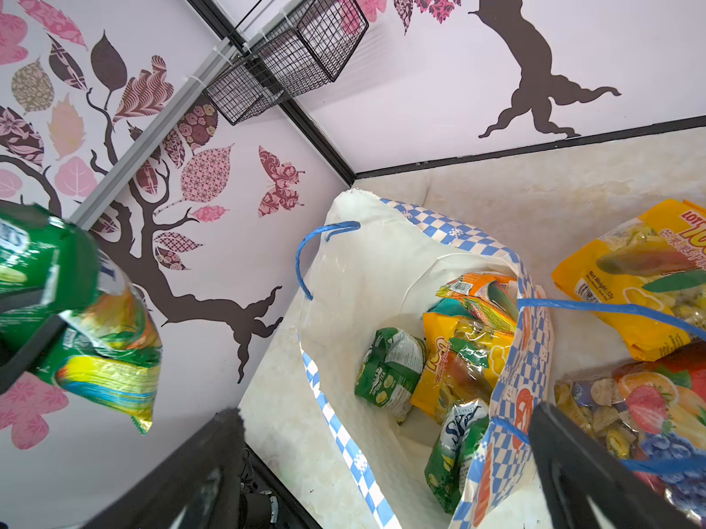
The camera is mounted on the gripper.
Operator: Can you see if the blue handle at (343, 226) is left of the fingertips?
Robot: Yes.
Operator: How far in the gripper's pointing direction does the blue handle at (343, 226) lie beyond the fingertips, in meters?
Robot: 0.258
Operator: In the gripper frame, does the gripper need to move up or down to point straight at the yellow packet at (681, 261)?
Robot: down
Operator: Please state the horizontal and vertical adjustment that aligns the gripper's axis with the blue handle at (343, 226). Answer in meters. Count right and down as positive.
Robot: -0.045, 0.044
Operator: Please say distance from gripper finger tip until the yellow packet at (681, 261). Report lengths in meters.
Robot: 0.390
